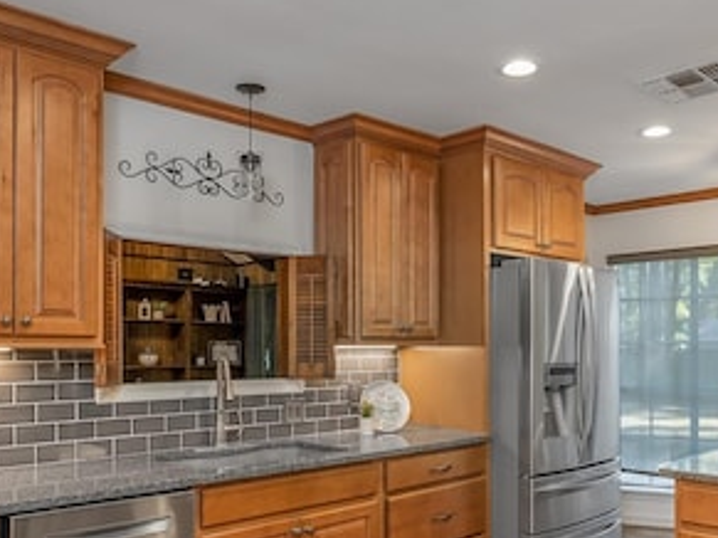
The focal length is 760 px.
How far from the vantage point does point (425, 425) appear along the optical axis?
418 cm

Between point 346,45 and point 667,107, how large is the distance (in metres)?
1.64

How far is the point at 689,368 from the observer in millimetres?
5483

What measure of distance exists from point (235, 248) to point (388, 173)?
0.93m

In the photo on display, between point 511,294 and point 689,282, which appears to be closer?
point 511,294

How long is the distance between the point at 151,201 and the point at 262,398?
3.54 feet

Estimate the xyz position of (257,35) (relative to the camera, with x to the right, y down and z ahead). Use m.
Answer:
(-0.37, -0.83, 2.87)

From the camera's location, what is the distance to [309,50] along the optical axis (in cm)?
302

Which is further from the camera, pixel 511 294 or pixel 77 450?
pixel 511 294

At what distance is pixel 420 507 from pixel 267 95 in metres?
2.02

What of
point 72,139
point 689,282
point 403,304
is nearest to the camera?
point 72,139

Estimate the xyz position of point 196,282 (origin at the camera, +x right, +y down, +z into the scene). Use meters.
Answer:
(-0.71, 0.07, 3.34)

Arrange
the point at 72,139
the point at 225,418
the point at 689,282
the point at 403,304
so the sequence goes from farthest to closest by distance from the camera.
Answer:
the point at 689,282 → the point at 403,304 → the point at 225,418 → the point at 72,139

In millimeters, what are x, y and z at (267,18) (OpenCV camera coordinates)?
(-314, -848, 2730)

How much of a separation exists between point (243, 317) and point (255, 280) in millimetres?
189

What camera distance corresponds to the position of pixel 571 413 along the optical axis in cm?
399

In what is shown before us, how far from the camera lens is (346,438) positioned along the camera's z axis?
386 cm

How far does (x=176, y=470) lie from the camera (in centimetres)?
281

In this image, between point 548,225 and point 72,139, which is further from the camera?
point 548,225

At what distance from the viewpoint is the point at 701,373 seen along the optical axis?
5.42 m

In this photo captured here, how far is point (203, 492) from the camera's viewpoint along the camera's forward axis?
265cm

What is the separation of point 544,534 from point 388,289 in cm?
149

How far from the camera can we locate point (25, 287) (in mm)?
2628
